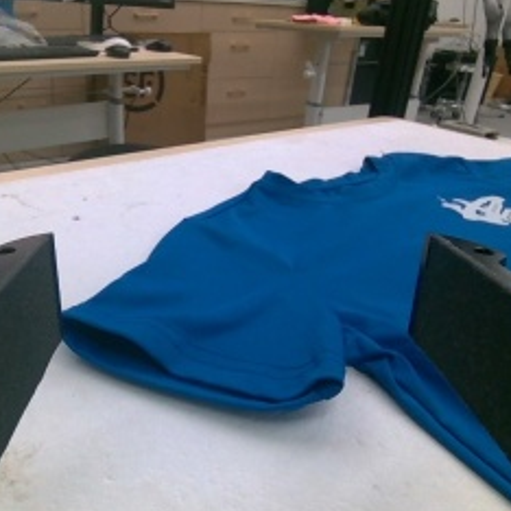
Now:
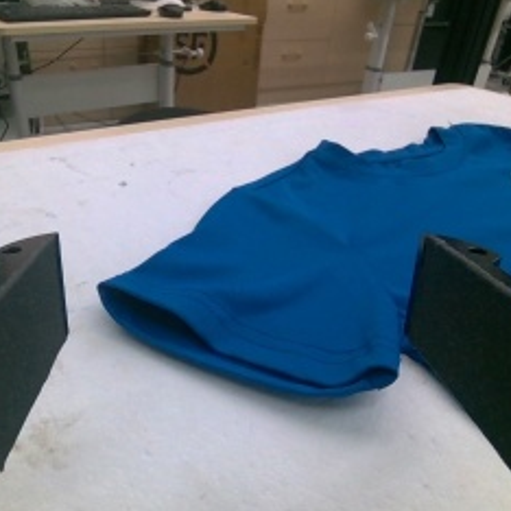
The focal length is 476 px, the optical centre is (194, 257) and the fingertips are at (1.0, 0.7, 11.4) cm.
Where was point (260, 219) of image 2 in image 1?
[211, 247]
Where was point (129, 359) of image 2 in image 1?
[89, 387]
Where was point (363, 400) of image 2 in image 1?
[314, 411]
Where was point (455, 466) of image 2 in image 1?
[400, 466]
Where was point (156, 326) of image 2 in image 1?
[113, 354]
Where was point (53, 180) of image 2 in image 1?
[6, 216]
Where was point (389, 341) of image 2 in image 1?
[335, 355]
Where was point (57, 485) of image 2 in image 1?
out of view
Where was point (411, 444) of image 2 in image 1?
[360, 449]
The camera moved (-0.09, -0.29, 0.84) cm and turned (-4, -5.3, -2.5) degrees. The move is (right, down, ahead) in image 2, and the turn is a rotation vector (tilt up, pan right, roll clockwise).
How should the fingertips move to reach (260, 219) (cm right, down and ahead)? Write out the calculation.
Match in image 1: (211, 247)
Lens distortion: small
Corrected for the turn = (211, 247) rotated by (4, 5.3, 2.5) degrees = (257, 215)
Shift in y = 215 − 219 = -4 px, too small to triangulate
Depth ≈ 27.3 cm
Right of the camera = (x − centre x) × depth / focal length = (260 − 194) × 27.3 / 476 = 3.8 cm
Down from the camera = (y − centre y) × depth / focal length = (219 − 257) × 27.3 / 476 = -2.2 cm
Offset = (right, down, depth) − fingertips = (3.8, -2.2, 27.3) − (1.0, 0.7, 11.4) = (2.8, -2.9, 15.9) cm
Between the fingers? no
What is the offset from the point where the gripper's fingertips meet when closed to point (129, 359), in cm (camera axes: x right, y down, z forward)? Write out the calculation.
Match in image 1: (89, 387)
Lens distortion: small, but there's too little parallax to triangulate reliably
Depth ≈ 18.1 cm
Right of the camera = (x − centre x) × depth / focal length = (129 − 194) × 18.1 / 476 = -2.5 cm
Down from the camera = (y − centre y) × depth / focal length = (359 − 257) × 18.1 / 476 = 3.9 cm
Offset = (right, down, depth) − fingertips = (-2.5, 3.9, 18.1) − (1.0, 0.7, 11.4) = (-3.5, 3.2, 6.7) cm
Between the fingers? no
